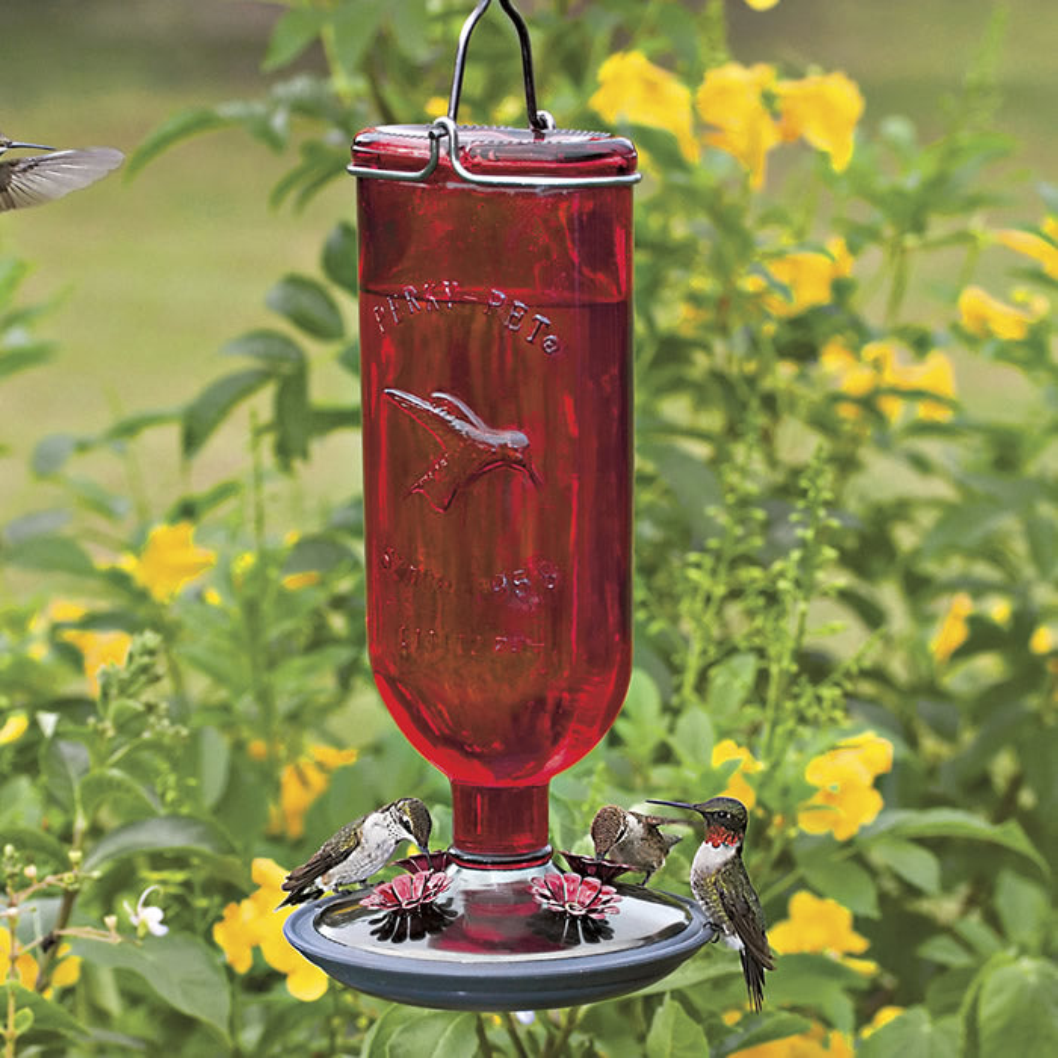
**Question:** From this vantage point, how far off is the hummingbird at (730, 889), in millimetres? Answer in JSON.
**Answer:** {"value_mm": 787}

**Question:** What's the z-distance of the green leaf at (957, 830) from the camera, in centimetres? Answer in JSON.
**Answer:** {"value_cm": 103.2}

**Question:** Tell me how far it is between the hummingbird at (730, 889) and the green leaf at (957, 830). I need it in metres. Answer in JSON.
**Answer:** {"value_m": 0.267}

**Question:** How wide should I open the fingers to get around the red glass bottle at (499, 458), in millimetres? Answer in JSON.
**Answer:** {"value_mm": 78}

